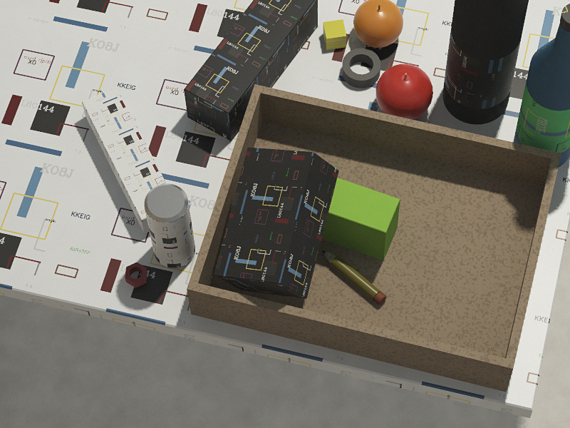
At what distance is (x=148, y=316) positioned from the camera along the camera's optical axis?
2.002 m

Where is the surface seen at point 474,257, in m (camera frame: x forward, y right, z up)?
(2.028, 0.240, -0.054)

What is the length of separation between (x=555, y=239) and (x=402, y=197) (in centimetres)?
20.2

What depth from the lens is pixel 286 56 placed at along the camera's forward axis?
7.032 ft

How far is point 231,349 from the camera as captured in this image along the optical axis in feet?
9.112

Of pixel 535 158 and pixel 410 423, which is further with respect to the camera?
pixel 410 423

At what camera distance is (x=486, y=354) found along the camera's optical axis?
188.9 cm

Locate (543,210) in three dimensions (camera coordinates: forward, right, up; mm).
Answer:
(1976, 318, 4)

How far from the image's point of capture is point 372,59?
214.8 cm

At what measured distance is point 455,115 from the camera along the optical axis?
2.122 meters

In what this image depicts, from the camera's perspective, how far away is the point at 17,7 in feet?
7.286

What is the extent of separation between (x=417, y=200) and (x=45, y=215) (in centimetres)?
47.9

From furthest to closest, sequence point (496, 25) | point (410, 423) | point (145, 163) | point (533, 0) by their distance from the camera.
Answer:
point (410, 423) → point (533, 0) → point (145, 163) → point (496, 25)

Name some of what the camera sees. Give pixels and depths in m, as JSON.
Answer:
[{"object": "cube", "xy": [334, 34], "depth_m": 2.158}]

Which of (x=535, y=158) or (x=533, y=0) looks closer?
(x=535, y=158)

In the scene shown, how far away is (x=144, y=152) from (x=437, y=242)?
1.288 ft

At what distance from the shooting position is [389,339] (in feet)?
6.243

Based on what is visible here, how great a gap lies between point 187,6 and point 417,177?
411 mm
